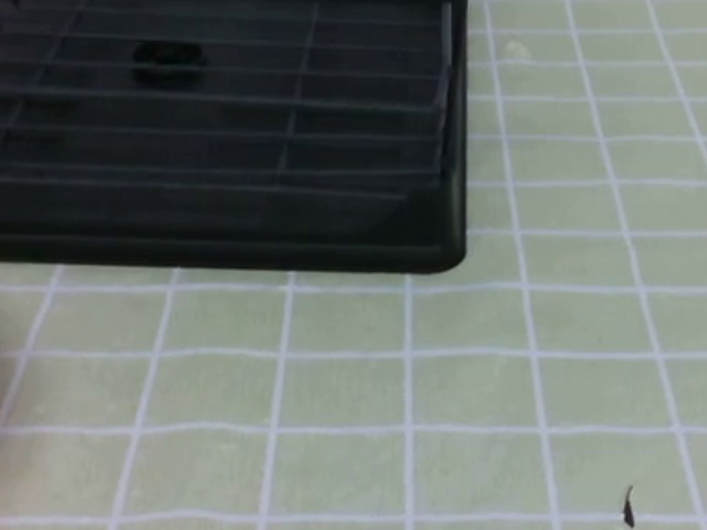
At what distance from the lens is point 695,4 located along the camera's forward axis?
65.5cm

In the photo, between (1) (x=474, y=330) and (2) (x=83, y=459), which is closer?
(2) (x=83, y=459)

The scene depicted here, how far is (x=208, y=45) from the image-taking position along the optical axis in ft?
1.908

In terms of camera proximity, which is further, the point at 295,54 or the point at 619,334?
the point at 295,54

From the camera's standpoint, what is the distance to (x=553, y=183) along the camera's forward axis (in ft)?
1.702

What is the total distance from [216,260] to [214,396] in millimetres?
75

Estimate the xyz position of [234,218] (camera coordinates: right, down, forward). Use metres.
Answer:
(-0.048, -0.019, 0.463)

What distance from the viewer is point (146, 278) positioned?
0.463 meters

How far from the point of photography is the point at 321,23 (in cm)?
60.1

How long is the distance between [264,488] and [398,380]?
0.070m

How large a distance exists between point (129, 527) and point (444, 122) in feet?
0.704

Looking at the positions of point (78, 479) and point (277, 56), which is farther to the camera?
point (277, 56)

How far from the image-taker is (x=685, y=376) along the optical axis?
42.3 cm

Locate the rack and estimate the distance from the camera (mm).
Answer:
(210,126), 514 mm

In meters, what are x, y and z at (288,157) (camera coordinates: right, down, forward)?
(-0.028, -0.047, 0.492)

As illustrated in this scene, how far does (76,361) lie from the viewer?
42.7 centimetres

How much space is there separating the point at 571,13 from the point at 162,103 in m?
0.252

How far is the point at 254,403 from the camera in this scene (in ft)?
1.349
